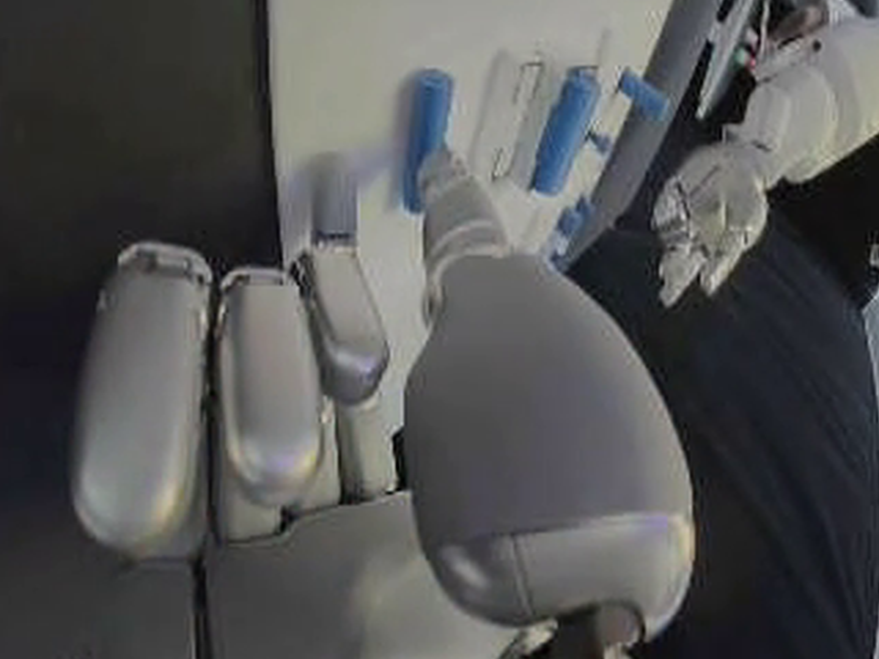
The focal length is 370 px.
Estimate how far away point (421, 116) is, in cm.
13.7
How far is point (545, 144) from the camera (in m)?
0.196
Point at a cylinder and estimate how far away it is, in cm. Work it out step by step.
Pixel: (564, 124)
Edge pixels: (542, 194), (588, 71)
Apparent size = √((588 - 542)² + (194 - 71)²) = 131 px
Physical size ≈ 6.5 cm
Depth = focal length · physical size / apparent size = 370 · 6.5 / 131 = 18.4 cm
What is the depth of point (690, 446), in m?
0.813
